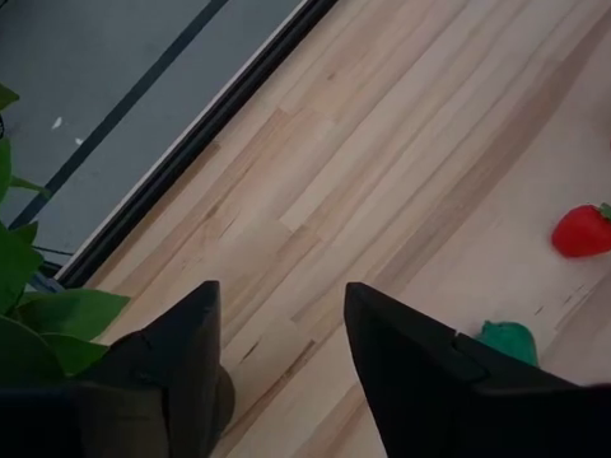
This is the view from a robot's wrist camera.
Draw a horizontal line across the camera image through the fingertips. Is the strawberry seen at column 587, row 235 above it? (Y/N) Y
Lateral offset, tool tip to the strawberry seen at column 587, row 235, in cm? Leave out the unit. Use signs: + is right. +26.5
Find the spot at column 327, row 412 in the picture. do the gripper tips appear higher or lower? higher
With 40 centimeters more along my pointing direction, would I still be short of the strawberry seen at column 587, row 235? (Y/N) N
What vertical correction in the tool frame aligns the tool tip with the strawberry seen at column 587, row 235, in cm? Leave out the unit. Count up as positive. -6.0
